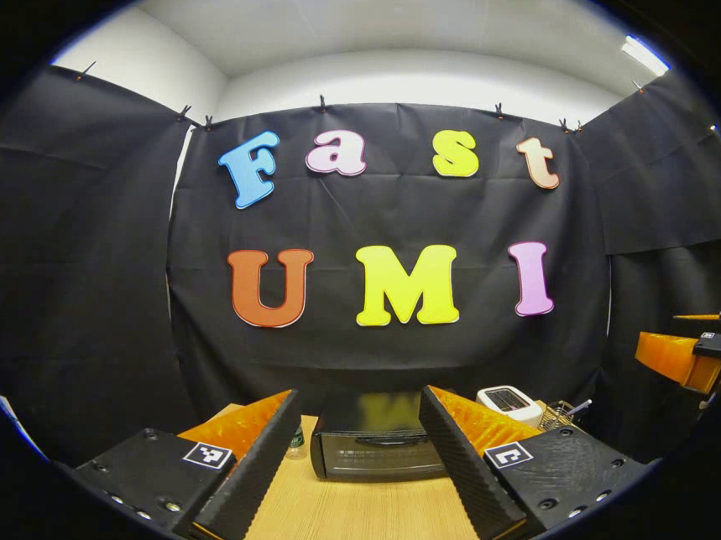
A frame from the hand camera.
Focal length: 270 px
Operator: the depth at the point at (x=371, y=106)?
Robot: That's 94.7 centimetres.
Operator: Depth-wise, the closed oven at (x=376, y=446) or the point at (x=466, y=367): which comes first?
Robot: The closed oven at (x=376, y=446) is nearer the lens.
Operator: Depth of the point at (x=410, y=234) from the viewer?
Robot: It's roughly 88.9 centimetres from the lens.
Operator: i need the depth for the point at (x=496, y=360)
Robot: Maybe 78.9 centimetres.
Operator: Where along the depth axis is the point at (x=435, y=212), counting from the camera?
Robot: Looks like 89.2 centimetres.
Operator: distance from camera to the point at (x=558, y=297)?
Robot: Approximately 79.9 centimetres.
